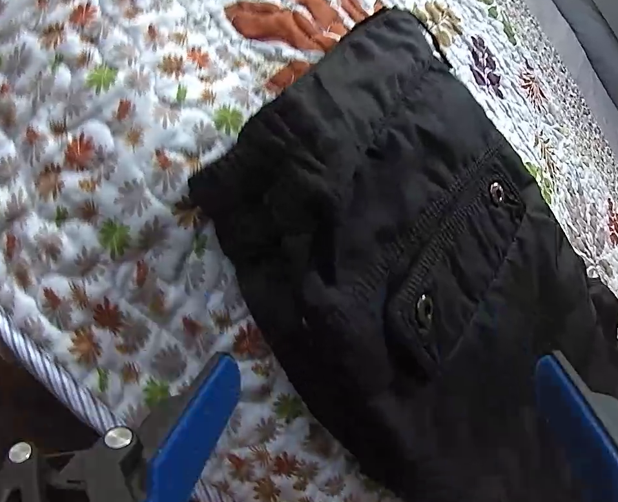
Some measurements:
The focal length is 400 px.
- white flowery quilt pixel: (62, 100)
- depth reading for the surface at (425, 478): 15.7 cm
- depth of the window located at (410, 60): not in this picture
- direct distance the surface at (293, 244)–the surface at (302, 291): 1.8 cm
